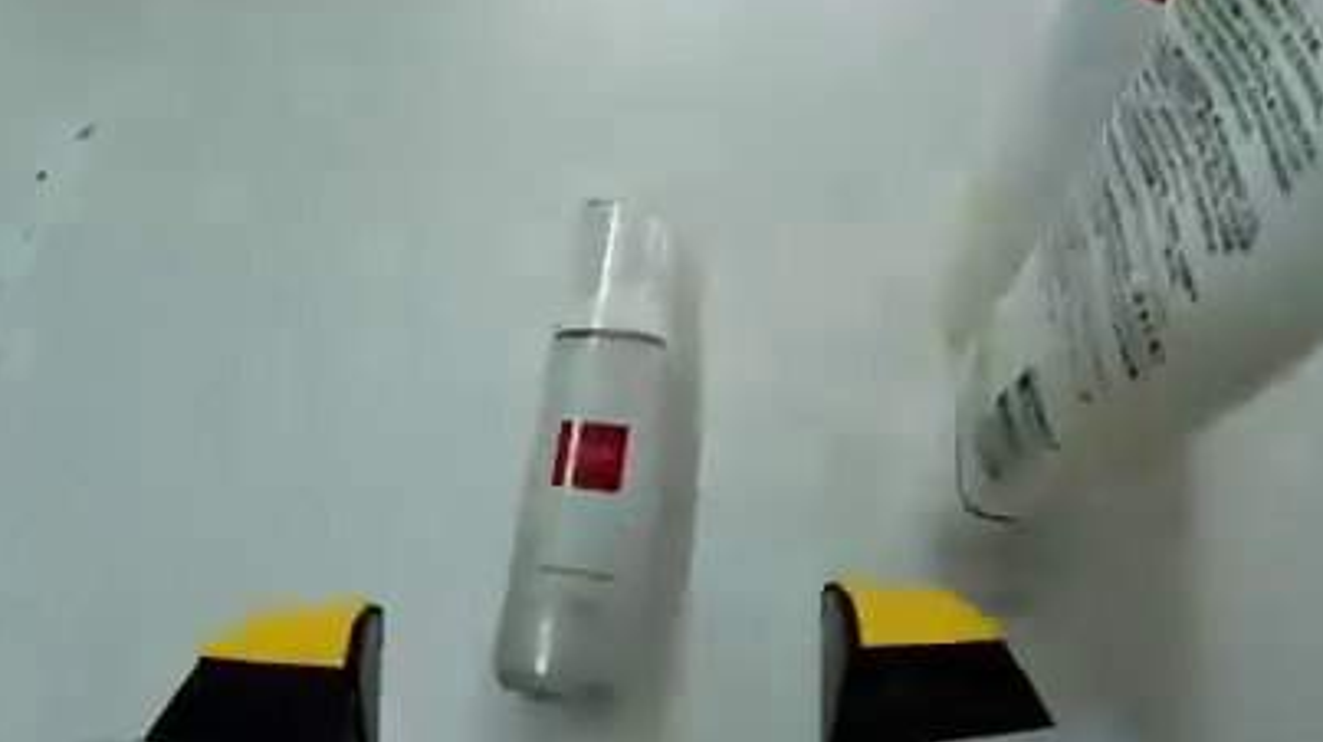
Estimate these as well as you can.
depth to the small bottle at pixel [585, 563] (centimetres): 13.3
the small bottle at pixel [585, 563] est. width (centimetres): 3.2
